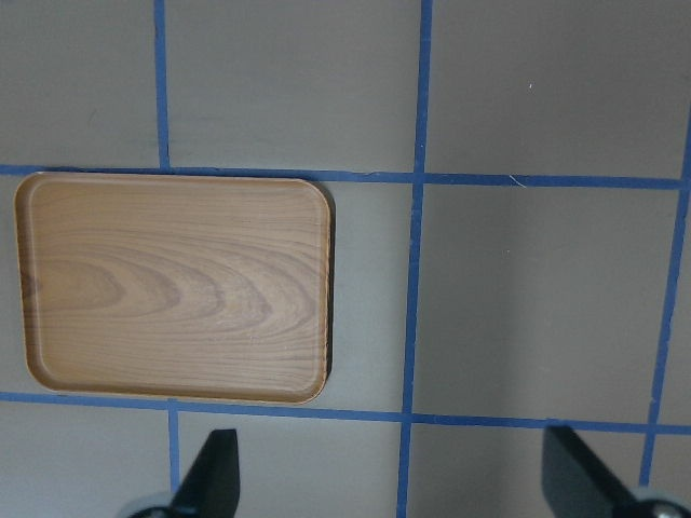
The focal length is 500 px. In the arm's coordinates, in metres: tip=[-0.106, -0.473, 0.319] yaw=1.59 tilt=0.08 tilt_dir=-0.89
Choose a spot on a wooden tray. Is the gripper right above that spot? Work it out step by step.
Wooden tray: pixel (180, 286)
Where the gripper would land: (383, 267)
Error right in the picture ~ -0.199 m
Error up in the picture ~ -0.018 m
Picture right, in the arm's axes = (cos(yaw), sin(yaw)) = (cos(1.59), sin(1.59)) = (-0.019, 1.000)
Picture up, in the arm's axes = (-sin(yaw), cos(yaw)) = (-1.000, -0.019)
Move = error right * picture right + error up * picture up = -0.199 * (-0.019, 1.000) + (-0.018) * (-1.000, -0.019) = (0.022, -0.199) m
Goal = tip + move = (-0.106, -0.473) + (0.022, -0.199) = (-0.084, -0.672) m
Distance to move = sqrt(0.022**2 + (-0.199)**2) = 0.200 m
Lined up (within 0.02 m)? 0.200 >= 0.02, so no
